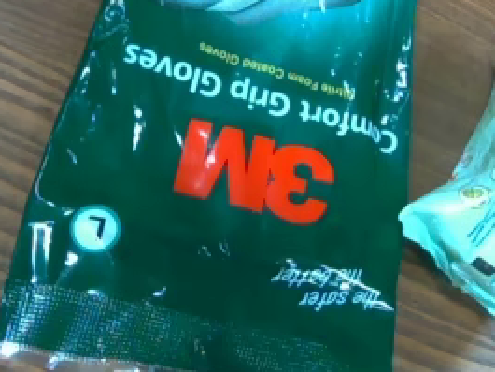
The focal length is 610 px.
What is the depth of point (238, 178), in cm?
22.2
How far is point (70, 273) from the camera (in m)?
0.20
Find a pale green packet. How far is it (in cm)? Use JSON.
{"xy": [492, 221], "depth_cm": 24.3}
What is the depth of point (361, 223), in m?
0.23
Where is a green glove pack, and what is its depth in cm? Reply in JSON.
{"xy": [204, 270], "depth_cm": 21.1}
